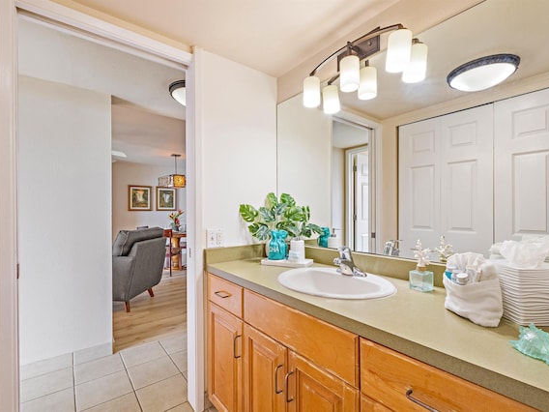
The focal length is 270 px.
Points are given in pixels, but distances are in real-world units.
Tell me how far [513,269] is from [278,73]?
1.74 meters

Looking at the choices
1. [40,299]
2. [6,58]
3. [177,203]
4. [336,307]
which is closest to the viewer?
[336,307]

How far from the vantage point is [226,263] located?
164cm

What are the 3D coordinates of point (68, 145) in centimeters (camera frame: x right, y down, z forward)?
(-168, -49, 217)

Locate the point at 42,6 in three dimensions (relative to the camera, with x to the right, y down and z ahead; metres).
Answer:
(-1.03, -0.89, 1.18)

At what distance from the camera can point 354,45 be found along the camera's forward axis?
4.57ft

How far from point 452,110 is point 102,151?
2.53 m

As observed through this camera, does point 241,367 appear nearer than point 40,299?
Yes

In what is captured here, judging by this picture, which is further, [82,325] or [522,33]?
[82,325]

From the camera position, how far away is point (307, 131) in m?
1.93

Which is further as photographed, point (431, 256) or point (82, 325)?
point (82, 325)

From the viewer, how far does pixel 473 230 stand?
3.66 feet

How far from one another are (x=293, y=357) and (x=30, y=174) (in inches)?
92.8

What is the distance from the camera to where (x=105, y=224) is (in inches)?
91.4

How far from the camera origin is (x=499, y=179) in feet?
3.40

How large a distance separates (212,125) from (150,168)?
18.9 ft

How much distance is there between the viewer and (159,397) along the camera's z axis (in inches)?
67.4

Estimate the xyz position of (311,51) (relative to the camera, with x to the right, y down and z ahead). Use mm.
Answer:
(231, -955, 1652)

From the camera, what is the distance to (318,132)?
6.19 ft

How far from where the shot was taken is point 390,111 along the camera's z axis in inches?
55.2

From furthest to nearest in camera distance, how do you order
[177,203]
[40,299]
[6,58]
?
[177,203] > [40,299] > [6,58]

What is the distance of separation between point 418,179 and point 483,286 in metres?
0.65

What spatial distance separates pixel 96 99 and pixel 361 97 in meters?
2.19
